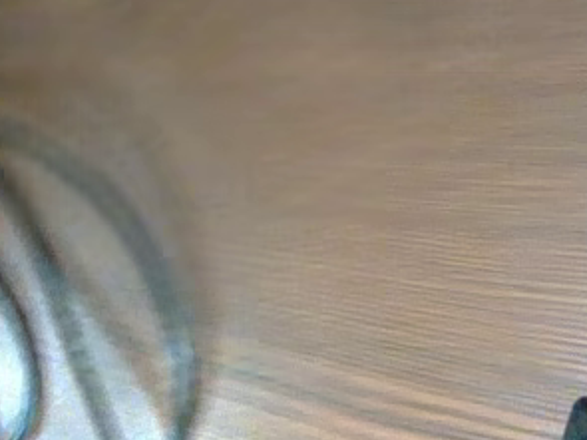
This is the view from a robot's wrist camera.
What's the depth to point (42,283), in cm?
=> 31.3 cm
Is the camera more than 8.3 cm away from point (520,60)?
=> yep
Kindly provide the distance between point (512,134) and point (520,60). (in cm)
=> 2.2 cm
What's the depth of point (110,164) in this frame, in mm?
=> 274 mm
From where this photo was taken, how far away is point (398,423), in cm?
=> 24.1 cm
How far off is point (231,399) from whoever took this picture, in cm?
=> 27.5 cm
